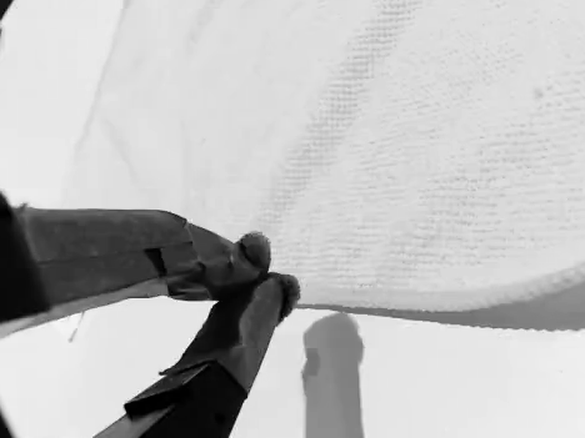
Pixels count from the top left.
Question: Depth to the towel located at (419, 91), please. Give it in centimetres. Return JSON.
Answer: {"result_cm": 15.6}

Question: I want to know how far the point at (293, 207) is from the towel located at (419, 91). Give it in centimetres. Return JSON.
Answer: {"result_cm": 5.4}

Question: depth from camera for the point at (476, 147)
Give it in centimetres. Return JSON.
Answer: {"result_cm": 13.6}

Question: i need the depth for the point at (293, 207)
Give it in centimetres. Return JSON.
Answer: {"result_cm": 18.1}

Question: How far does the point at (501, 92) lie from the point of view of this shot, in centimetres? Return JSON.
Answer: {"result_cm": 13.7}

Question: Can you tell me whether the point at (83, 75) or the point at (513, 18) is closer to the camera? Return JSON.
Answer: {"result": "point at (513, 18)"}

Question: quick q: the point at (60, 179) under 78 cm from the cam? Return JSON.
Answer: {"result": true}

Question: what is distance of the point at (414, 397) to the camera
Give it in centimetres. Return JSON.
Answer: {"result_cm": 13.2}

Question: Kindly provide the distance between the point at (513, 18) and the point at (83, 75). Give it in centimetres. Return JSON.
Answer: {"result_cm": 34.9}

